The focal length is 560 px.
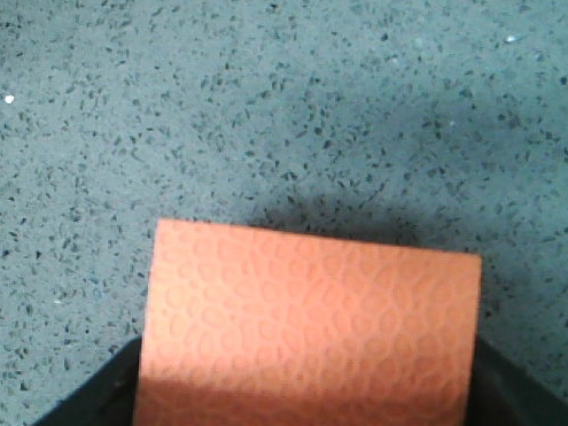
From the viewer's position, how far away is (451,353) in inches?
3.66

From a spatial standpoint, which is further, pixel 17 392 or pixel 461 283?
pixel 17 392

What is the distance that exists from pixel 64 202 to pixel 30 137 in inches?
0.99

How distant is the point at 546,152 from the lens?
0.552ft

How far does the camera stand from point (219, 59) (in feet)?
0.603

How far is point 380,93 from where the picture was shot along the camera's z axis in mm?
176

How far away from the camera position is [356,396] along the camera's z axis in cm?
9.1

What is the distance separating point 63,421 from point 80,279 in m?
0.101

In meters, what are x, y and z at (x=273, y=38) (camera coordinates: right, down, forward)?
(-0.003, -0.056, 0.183)

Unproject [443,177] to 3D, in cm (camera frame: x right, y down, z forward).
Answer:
(4.8, -1.1, 17.0)

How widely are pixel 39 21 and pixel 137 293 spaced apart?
9.8 cm

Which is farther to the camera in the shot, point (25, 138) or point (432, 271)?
point (25, 138)

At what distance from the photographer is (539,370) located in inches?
6.19

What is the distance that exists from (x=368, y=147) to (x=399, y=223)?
0.083 ft

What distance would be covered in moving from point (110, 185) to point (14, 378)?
0.064m

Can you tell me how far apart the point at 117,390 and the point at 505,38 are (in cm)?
15.2

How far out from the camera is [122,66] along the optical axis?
187mm

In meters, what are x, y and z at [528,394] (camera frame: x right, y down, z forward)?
(0.036, 0.026, 0.083)

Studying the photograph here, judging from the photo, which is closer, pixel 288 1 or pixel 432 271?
pixel 432 271

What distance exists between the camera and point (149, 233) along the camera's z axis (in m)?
0.175

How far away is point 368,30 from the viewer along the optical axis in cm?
18.1
